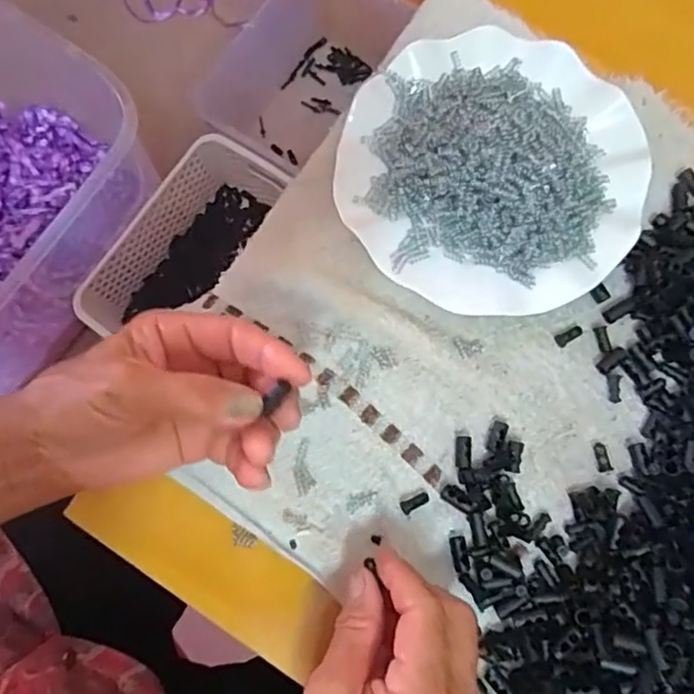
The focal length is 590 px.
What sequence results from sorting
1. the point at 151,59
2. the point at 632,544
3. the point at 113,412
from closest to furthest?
the point at 113,412 < the point at 632,544 < the point at 151,59

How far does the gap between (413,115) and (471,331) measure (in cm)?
14.0

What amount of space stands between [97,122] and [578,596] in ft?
2.97

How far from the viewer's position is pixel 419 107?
0.37 m

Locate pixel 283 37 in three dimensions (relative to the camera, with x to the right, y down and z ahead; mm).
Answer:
(-97, -473, 900)

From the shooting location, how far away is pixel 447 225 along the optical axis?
0.36 metres

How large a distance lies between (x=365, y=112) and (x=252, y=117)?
614mm

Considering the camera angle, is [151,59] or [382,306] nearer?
[382,306]

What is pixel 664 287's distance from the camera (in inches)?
13.36

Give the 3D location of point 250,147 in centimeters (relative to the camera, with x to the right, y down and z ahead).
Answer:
(-13.3, -27.6, 81.5)

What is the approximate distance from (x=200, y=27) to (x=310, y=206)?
73.1 centimetres

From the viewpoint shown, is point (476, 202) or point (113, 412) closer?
point (113, 412)

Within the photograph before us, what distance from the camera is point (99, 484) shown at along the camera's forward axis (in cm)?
29.8

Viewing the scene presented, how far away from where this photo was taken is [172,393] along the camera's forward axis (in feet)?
0.87

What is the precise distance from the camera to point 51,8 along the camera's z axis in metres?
0.94

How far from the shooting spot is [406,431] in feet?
1.16

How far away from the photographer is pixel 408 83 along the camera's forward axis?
37.6 cm

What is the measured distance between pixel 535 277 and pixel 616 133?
0.11 m

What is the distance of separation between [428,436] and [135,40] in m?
0.89

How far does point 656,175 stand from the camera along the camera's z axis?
1.239 ft

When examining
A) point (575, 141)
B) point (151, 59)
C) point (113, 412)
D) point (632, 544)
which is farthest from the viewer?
point (151, 59)

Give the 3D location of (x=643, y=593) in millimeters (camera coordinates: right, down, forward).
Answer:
(156, 130, 315)

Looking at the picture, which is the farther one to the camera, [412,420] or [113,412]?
[412,420]
